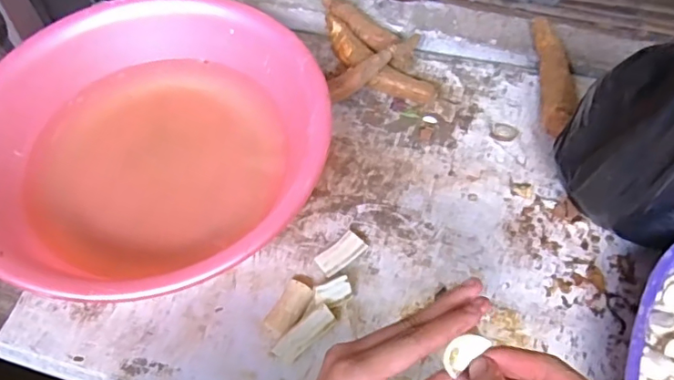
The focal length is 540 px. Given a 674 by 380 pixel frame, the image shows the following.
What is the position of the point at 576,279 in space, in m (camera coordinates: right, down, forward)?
(0.264, 0.099, 0.603)

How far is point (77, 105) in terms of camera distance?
2.254 ft

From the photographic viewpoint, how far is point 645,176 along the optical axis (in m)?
0.489

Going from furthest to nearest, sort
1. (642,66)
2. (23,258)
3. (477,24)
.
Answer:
(477,24) > (23,258) > (642,66)

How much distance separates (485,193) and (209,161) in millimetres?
348

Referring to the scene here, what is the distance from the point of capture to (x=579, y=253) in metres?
0.620

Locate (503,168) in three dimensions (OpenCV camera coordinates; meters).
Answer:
(0.208, -0.027, 0.685)

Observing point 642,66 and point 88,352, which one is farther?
point 88,352

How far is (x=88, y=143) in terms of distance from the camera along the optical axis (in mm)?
669

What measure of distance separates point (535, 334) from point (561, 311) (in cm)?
4.2

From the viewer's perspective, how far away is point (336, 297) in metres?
0.576

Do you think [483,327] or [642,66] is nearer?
[642,66]

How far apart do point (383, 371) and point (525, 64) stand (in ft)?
1.971

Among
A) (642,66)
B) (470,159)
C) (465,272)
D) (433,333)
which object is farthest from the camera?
(470,159)

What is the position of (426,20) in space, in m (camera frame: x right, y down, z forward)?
(0.133, -0.253, 0.813)

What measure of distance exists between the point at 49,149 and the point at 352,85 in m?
0.394

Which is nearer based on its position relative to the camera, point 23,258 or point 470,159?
point 23,258

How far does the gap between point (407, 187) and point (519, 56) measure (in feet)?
0.917

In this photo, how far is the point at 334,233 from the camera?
640 millimetres

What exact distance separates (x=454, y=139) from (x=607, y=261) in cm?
23.0

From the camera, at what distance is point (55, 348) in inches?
22.27

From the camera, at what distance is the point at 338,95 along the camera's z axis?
0.721m

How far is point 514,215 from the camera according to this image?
0.648m
